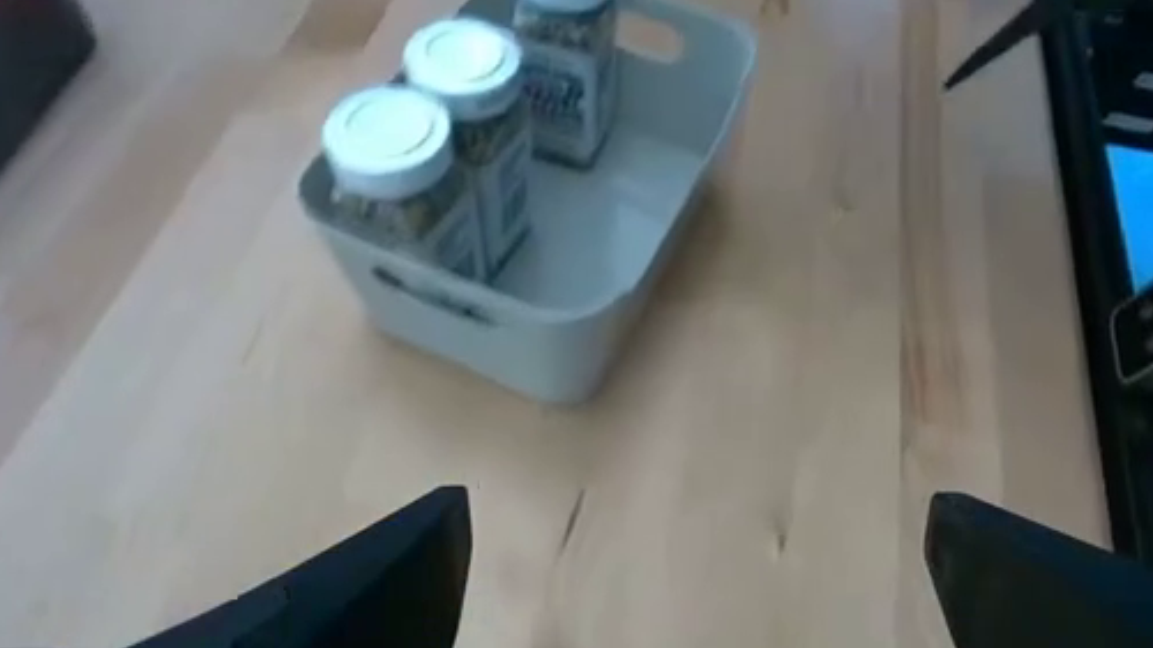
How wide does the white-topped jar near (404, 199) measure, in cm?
4.9 cm
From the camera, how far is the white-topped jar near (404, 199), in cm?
27.1 cm
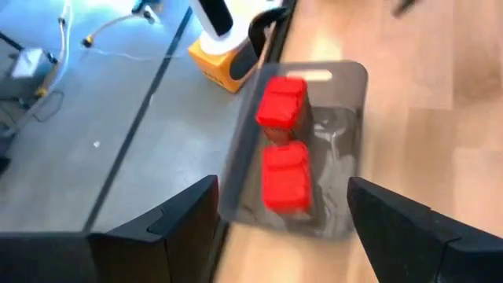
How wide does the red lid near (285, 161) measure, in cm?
4.6 cm
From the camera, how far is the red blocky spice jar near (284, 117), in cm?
27.3 cm
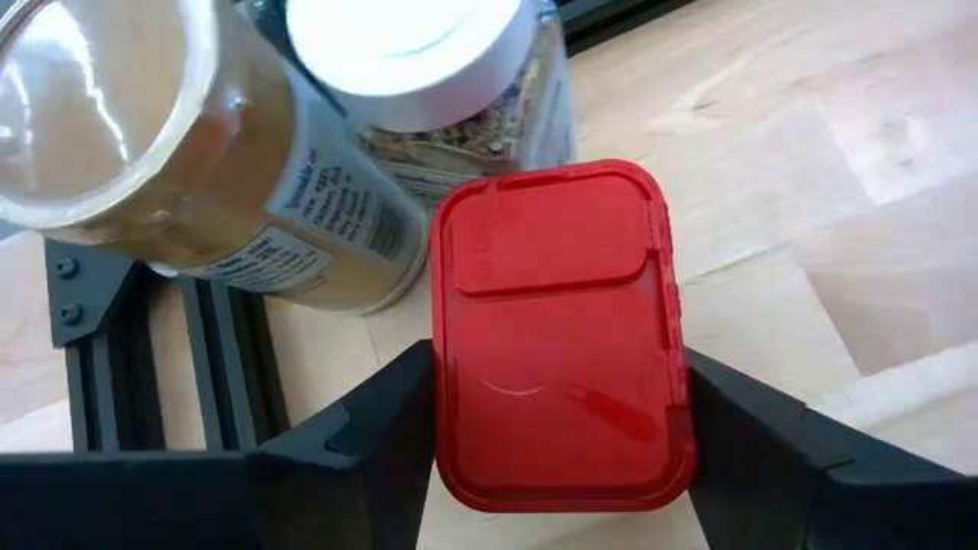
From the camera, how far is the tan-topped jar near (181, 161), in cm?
8.7 cm
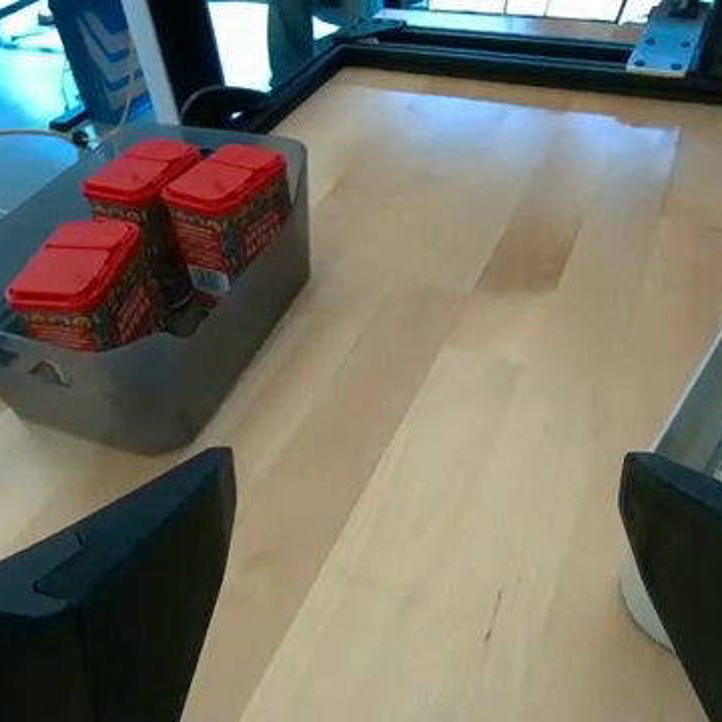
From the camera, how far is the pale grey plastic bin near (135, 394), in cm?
29.9 cm
